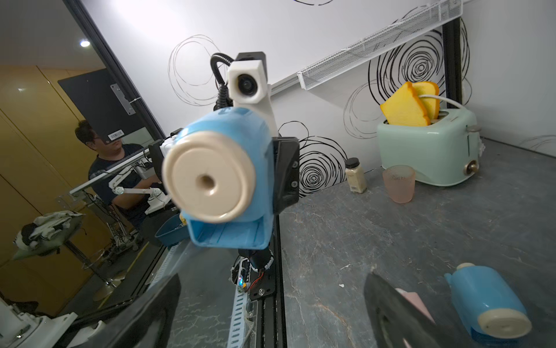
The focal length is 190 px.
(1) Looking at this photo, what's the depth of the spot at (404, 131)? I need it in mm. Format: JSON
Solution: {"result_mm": 531}
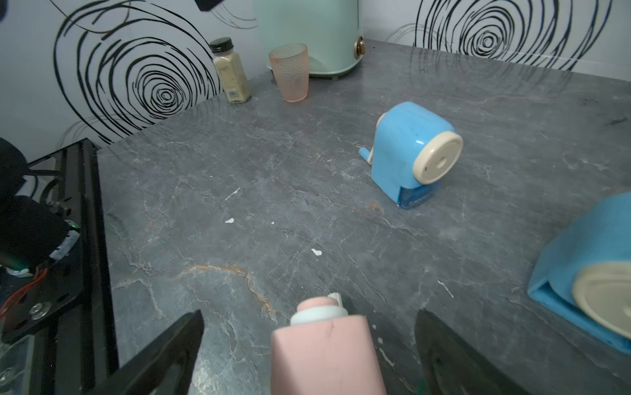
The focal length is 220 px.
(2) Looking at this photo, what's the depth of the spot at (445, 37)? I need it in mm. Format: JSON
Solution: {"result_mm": 512}
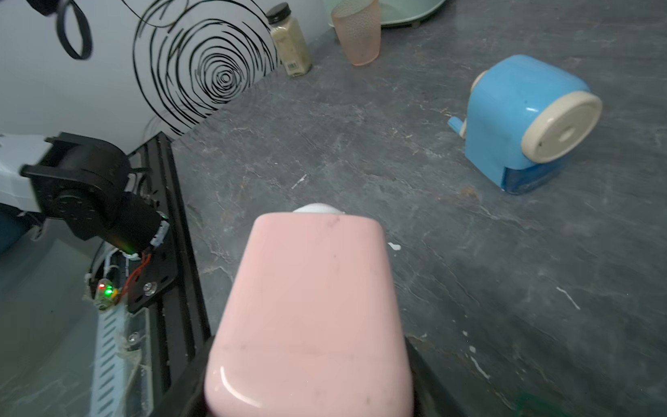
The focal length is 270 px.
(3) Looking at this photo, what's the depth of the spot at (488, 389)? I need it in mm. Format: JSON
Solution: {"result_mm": 184}
